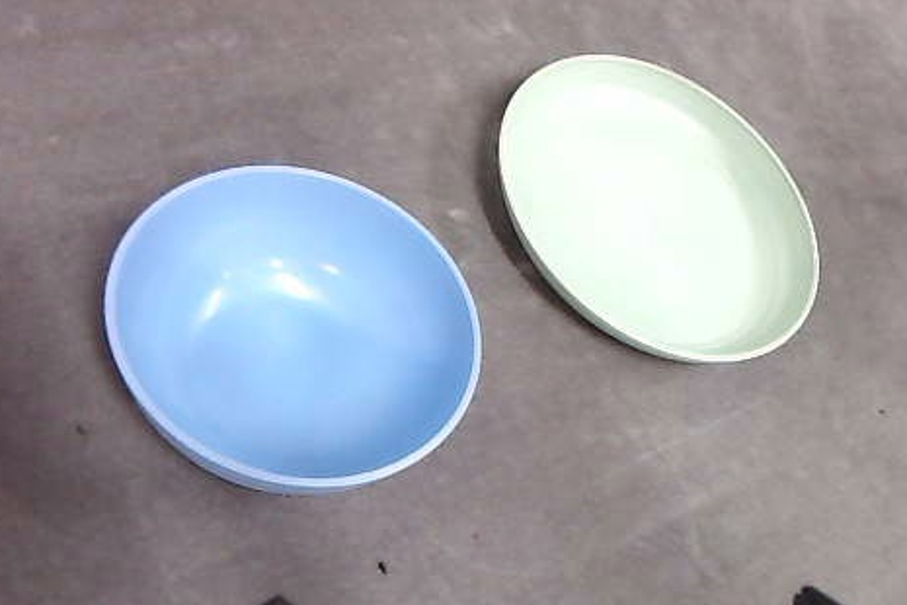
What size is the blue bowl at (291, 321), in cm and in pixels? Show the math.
Real span ≈ 13.6 cm
Edge pixels: (108, 329), (478, 329)
Span in pixels = 478 − 108 = 370 px
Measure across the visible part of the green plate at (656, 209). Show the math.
Real span ≈ 20.0 cm
Edge pixels: (526, 80), (785, 339)
Span in pixels = √((785 − 526)² + (339 − 80)²) = 366 px
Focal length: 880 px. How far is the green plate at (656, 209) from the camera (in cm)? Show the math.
Distance = focal length × real span ÷ span in pixels = 880 × 20.0 ÷ 366 = 48.1 cm
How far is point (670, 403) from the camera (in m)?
0.46
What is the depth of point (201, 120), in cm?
41.5
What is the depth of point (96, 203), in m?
0.38
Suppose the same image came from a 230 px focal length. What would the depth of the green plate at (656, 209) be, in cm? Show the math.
Distance = focal length × real span ÷ span in pixels = 230 × 20.0 ÷ 366 = 12.6 cm
